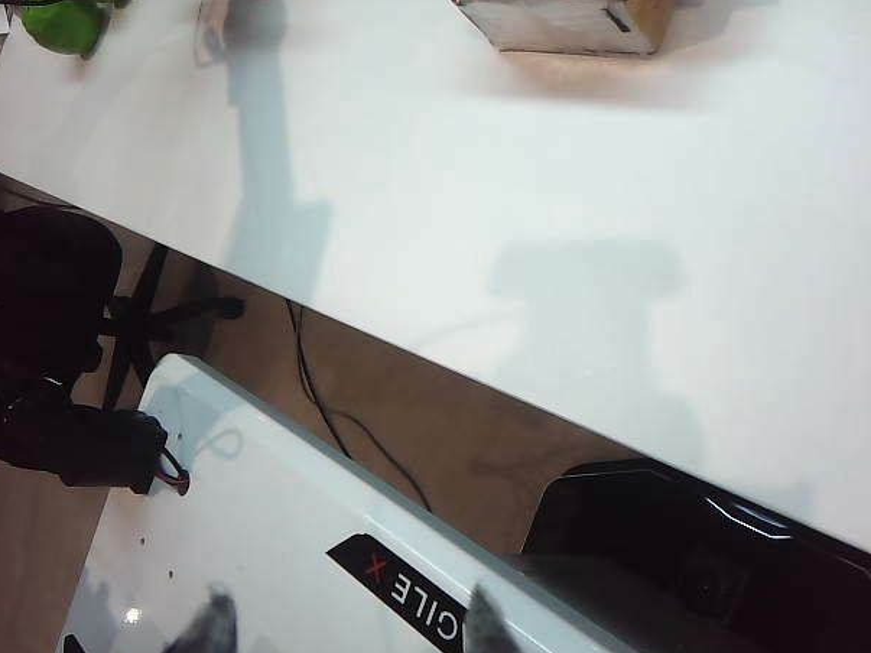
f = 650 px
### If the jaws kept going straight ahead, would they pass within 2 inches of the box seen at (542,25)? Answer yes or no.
No.

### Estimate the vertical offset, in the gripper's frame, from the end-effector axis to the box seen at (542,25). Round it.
Shift 0.04 meters up.

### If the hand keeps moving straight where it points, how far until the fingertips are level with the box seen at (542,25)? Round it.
0.30 meters in the pointing direction.

